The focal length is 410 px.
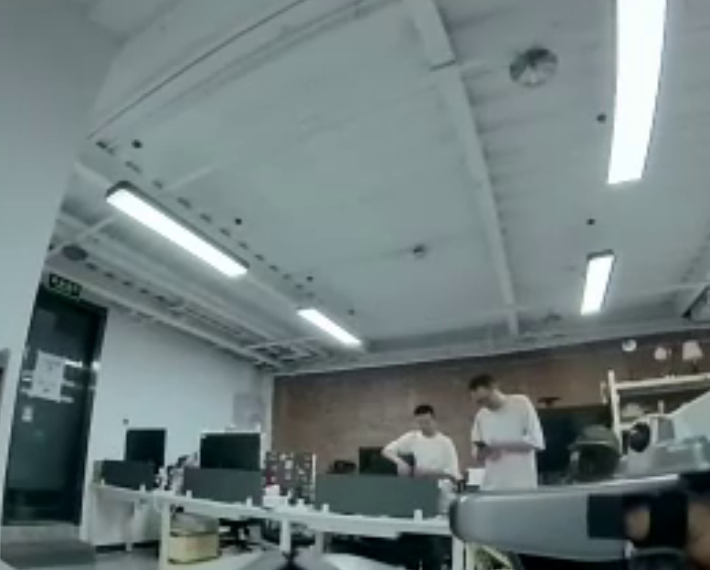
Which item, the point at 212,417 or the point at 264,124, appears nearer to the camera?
the point at 264,124

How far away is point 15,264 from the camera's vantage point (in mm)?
1101

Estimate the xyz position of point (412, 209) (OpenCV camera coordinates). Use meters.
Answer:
(0.437, -0.571, 3.201)

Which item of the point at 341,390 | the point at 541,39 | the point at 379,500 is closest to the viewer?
the point at 541,39

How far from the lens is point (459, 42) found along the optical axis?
6.535ft

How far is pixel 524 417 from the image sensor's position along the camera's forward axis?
2792mm

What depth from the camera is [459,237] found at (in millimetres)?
3533

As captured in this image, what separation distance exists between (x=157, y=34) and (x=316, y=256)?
7.545 ft

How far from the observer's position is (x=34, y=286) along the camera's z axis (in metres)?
1.155

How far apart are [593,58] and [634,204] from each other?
4.913 ft

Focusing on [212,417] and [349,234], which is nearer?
[349,234]

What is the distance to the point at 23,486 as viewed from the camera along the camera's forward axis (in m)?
2.838

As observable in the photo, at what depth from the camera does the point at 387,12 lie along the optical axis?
6.022 ft

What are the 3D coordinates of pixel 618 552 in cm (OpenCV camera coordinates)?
(11.8, 10.8, 14.5)

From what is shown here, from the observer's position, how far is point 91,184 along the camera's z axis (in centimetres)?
259.5

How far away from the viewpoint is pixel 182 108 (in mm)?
2198

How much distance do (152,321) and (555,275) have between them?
454.2cm

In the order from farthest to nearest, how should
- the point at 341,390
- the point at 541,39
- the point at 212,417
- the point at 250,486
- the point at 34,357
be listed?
1. the point at 341,390
2. the point at 212,417
3. the point at 34,357
4. the point at 250,486
5. the point at 541,39

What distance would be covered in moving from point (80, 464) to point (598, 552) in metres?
4.680

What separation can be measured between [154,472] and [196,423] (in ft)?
5.408

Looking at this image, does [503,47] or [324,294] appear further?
[324,294]

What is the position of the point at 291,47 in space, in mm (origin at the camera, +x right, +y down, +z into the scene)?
(-276, -1181, 1953)

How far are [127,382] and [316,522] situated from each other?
9.662 feet
